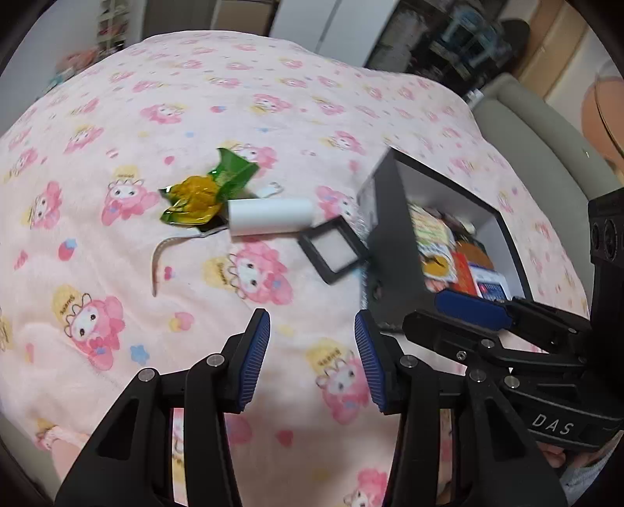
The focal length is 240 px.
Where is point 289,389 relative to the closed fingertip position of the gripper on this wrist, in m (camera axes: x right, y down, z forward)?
(-0.020, 0.096, 0.074)

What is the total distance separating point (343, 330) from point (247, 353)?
19.1cm

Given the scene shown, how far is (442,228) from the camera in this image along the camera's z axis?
331 mm

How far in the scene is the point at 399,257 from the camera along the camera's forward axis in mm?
242

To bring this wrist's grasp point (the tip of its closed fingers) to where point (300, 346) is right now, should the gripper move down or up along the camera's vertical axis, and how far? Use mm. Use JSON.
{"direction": "down", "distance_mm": 59}

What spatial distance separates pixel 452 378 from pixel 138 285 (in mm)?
265

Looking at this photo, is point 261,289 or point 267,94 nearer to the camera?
point 261,289

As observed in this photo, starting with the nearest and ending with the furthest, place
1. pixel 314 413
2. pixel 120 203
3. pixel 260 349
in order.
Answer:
pixel 260 349
pixel 314 413
pixel 120 203

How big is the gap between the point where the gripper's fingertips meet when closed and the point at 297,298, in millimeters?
131

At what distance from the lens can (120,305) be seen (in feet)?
0.59

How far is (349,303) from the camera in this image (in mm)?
279

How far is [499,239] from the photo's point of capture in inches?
14.77

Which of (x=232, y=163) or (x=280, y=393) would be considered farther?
(x=232, y=163)

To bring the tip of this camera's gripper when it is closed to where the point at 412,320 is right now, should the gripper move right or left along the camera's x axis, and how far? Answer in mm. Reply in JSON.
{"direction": "right", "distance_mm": 53}

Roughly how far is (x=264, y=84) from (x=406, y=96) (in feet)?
2.17

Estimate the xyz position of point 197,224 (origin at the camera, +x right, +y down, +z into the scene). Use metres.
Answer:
(-0.135, -0.035, 0.263)

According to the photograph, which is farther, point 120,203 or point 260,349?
point 120,203

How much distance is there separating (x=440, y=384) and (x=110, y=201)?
0.36 m

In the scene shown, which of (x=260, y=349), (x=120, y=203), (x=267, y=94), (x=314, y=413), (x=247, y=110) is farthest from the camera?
(x=267, y=94)

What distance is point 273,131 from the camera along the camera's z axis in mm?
402

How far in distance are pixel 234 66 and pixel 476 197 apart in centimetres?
72.8

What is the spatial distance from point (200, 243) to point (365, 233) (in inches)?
8.63

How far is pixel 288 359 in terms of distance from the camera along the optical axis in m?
0.22

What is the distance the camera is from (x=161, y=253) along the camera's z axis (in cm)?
22.6

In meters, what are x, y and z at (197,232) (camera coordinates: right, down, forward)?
(-0.132, -0.026, 0.258)

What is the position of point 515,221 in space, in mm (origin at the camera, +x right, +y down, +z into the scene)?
(614, -98, 517)

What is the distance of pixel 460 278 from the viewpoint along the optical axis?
10.94 inches
